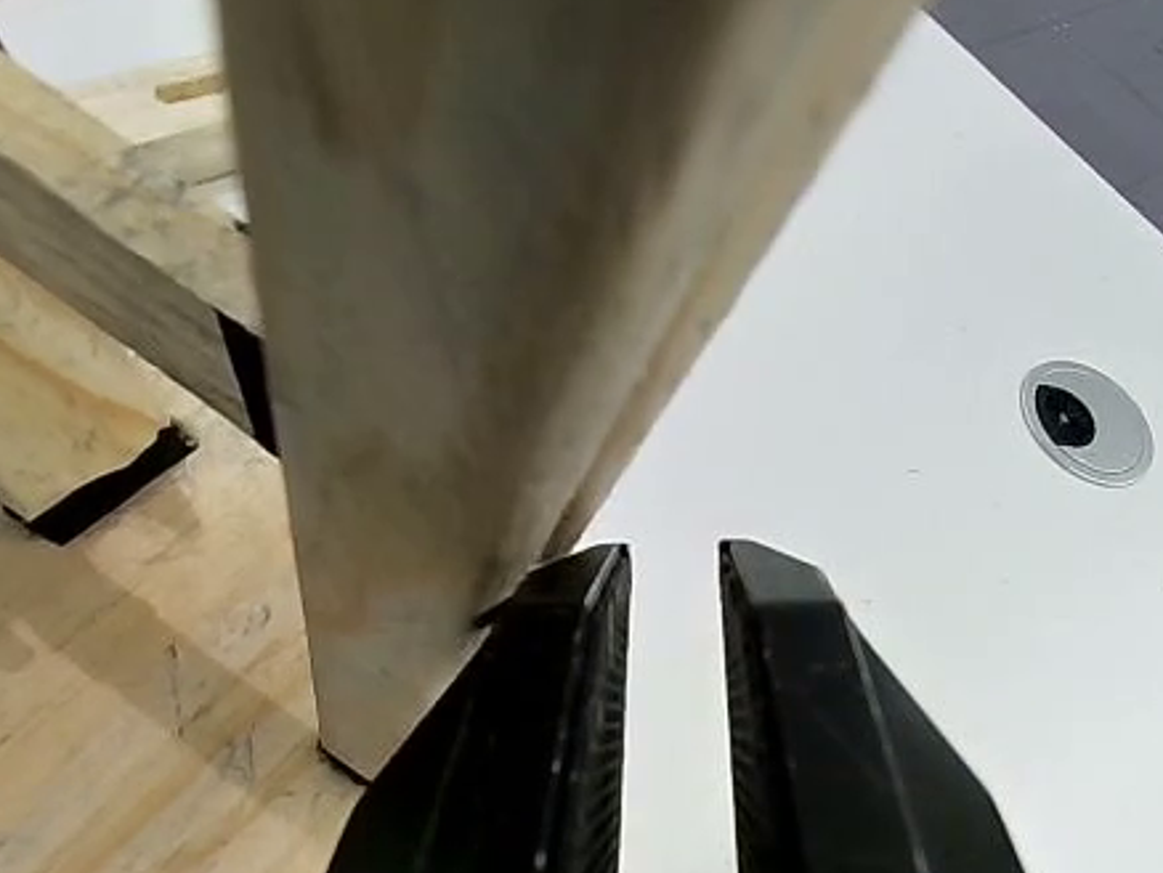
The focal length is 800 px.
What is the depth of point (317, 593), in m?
0.115
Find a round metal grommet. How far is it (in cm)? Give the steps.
Location: (1089, 425)
Endpoints: (1033, 370), (1138, 475)
Apparent span = √((1138 - 1033)² + (475 - 370)²) = 148 px
Actual span ≈ 5.6 cm
Depth = focal length · actual span / apparent span = 800 · 5.6 / 148 = 30.3 cm
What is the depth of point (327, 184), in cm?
5.6
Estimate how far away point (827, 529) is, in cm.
26.3
